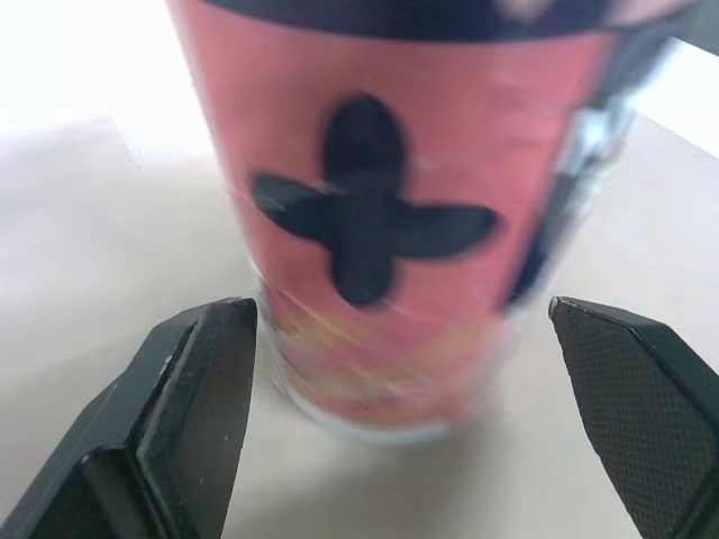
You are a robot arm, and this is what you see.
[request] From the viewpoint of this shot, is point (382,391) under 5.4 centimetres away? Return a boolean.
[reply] false
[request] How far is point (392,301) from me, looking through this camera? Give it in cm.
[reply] 6.7 centimetres
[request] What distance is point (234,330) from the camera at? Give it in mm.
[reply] 83 millimetres
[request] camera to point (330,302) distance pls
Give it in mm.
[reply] 66 millimetres
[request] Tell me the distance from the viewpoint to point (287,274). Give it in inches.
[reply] 2.9 inches
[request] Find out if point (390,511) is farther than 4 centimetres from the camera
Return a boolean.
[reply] true
